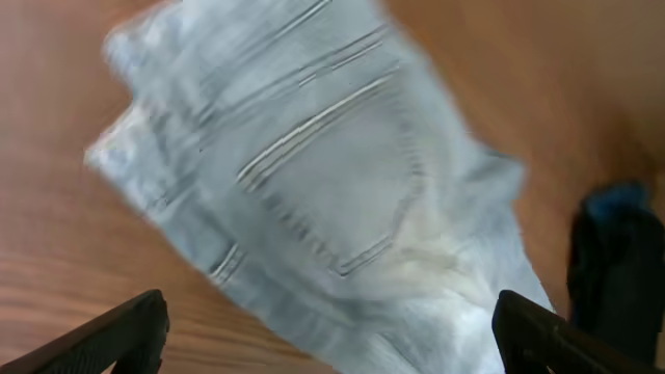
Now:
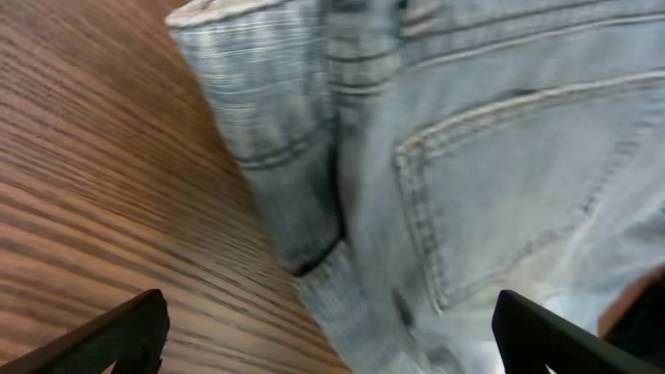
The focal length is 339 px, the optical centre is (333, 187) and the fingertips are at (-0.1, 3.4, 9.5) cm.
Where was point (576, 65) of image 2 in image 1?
[329, 91]
